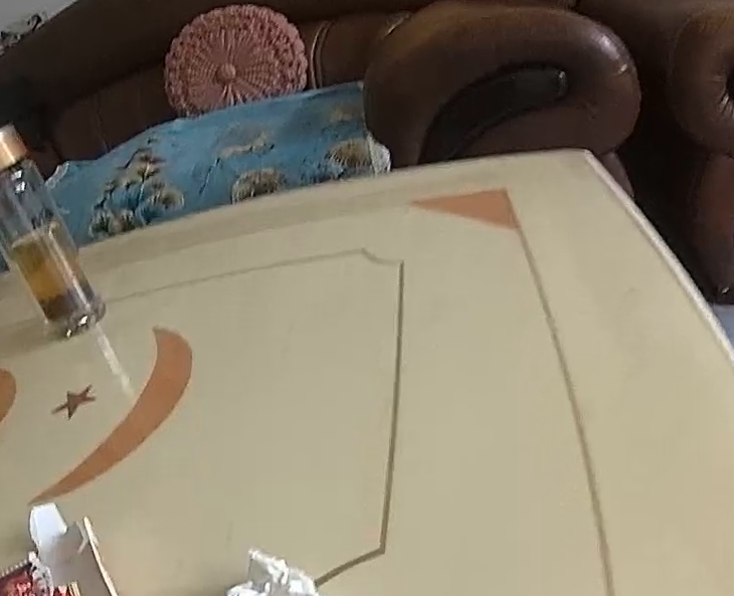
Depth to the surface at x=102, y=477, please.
34.1 centimetres.
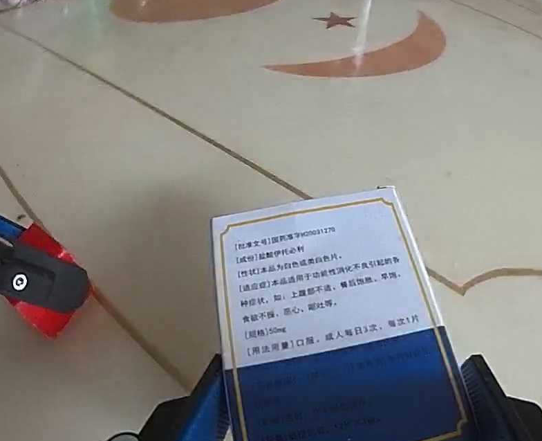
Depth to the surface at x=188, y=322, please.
16.2 centimetres.
